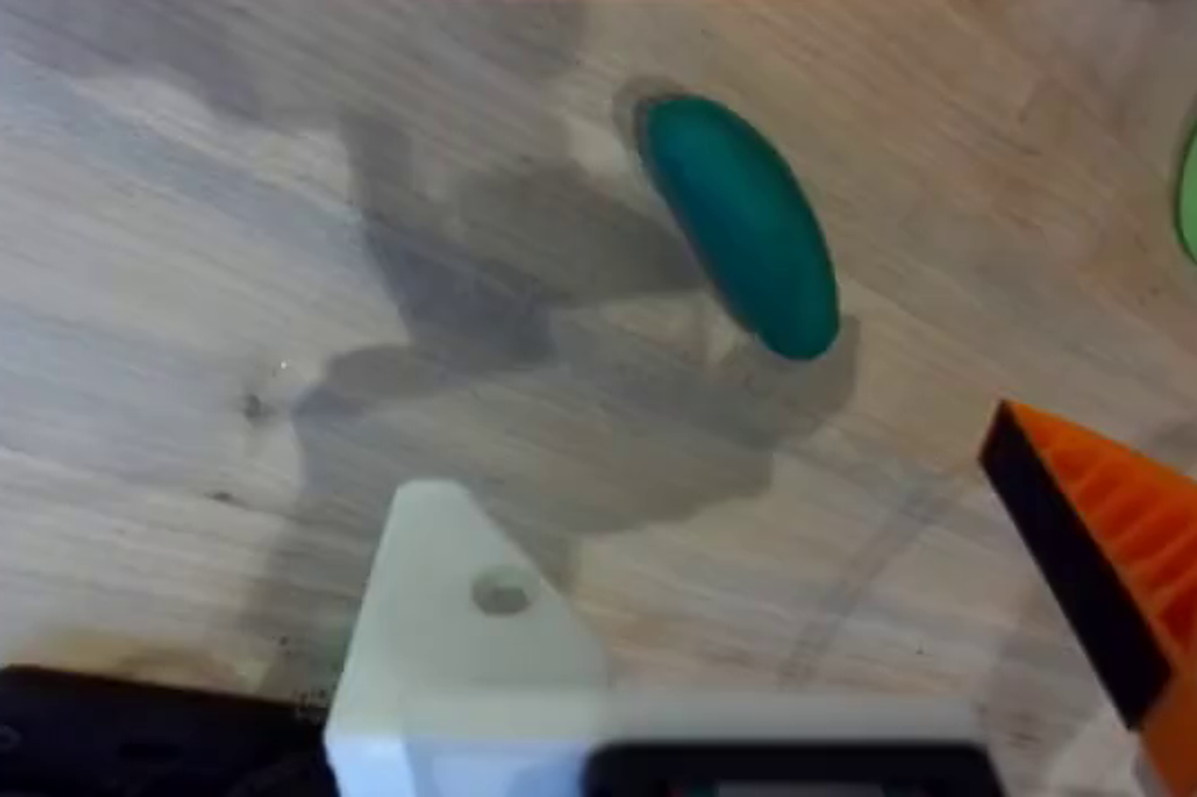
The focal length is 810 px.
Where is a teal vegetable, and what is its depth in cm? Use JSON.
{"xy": [724, 175], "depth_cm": 21.8}
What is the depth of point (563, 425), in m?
0.255
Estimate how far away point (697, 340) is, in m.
0.263
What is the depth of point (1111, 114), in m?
0.294
